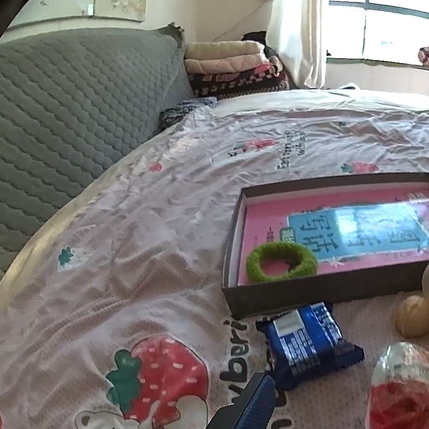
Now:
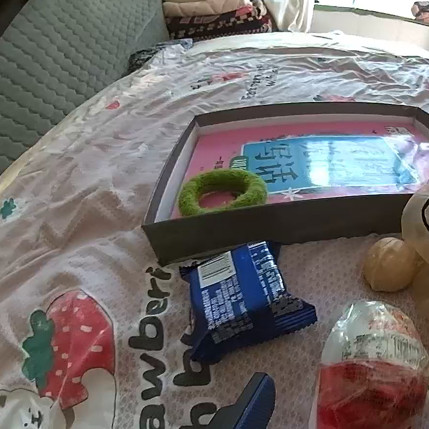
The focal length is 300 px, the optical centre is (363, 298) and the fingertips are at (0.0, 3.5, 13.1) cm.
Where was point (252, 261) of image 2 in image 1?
[315, 317]
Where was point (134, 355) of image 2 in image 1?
[223, 385]
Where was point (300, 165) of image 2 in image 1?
[338, 235]
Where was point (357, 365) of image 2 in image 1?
[395, 383]
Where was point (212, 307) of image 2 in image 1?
[290, 350]
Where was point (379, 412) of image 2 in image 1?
[410, 413]
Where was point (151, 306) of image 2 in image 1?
[234, 350]
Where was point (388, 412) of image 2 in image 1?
[417, 413]
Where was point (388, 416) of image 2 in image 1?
[417, 416]
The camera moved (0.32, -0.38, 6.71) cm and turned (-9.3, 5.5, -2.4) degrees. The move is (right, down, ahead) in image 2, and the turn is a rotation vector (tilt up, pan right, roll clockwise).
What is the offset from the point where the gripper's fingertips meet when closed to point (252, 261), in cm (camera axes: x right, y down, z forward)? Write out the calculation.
Match in image 1: (315, 317)
Lens distortion: too large to triangulate
Depth ≈ 15.8 cm
Right of the camera ≈ -6.2 cm
Down from the camera ≈ -2.1 cm
Offset = (right, down, depth) − fingertips = (-6.2, -2.1, 15.8) − (0.0, 3.5, 13.1) = (-6.2, -5.6, 2.7) cm
Between the fingers? no
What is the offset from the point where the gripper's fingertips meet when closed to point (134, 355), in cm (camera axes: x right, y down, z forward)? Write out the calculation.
Match in image 1: (223, 385)
Lens distortion: too large to triangulate
Depth ≈ 12.9 cm
Right of the camera ≈ -12.7 cm
Down from the camera ≈ 3.1 cm
Offset = (right, down, depth) − fingertips = (-12.7, 3.1, 12.9) − (0.0, 3.5, 13.1) = (-12.7, -0.4, -0.2) cm
Between the fingers? no
